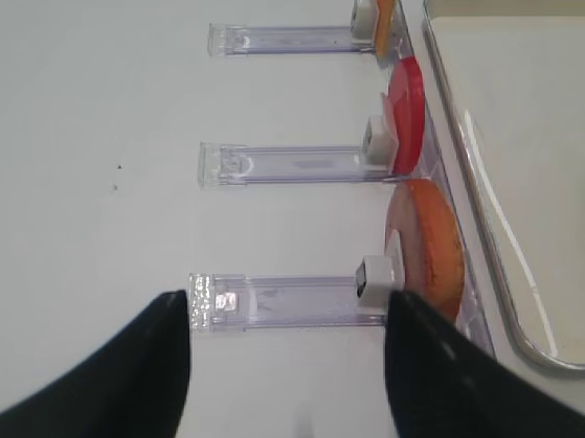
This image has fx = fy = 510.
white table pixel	column 75, row 152
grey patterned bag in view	NO
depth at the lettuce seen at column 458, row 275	no lettuce in this image
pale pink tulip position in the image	can't see any pale pink tulip
